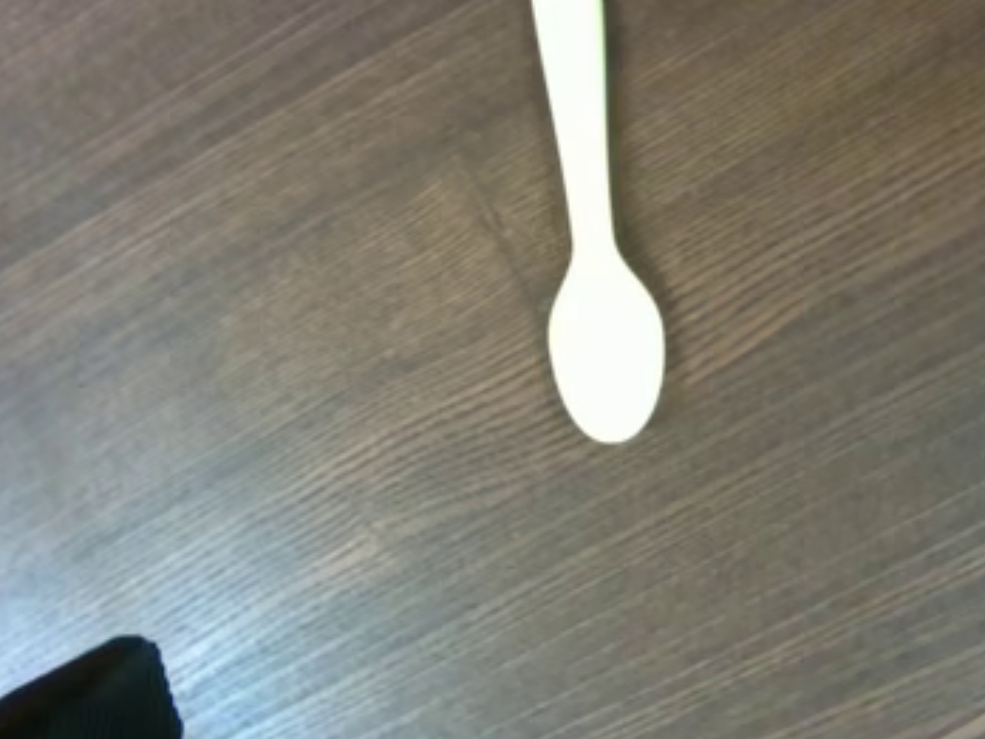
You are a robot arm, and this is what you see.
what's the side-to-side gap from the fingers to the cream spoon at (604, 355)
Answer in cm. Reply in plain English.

0.4cm to the left to line up with the cream spoon.

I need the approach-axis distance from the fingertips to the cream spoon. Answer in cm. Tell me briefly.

About 17.2cm.

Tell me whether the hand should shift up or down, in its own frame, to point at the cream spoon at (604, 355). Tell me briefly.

The gripper should go down.

